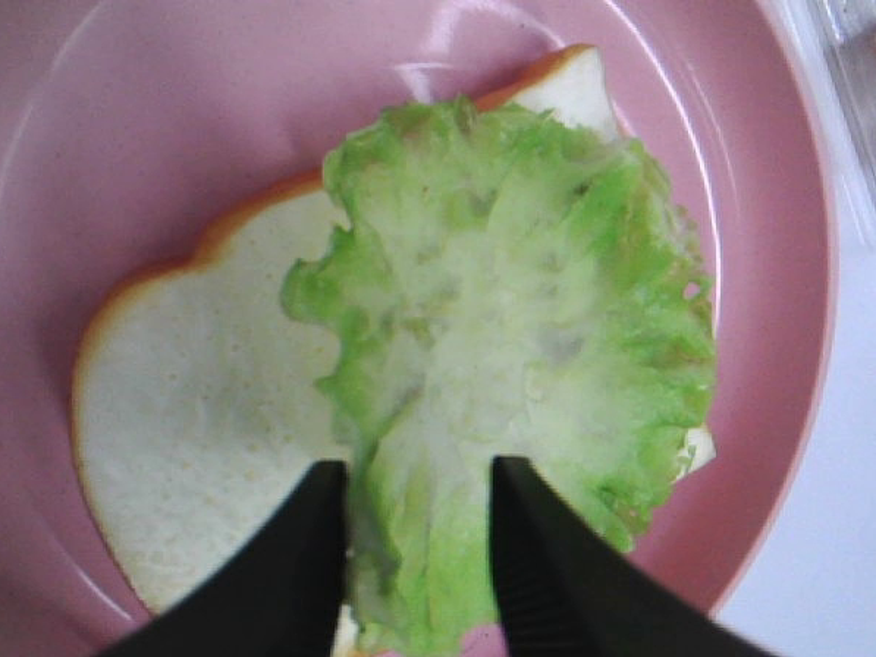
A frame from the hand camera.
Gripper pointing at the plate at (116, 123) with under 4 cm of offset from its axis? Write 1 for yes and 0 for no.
0
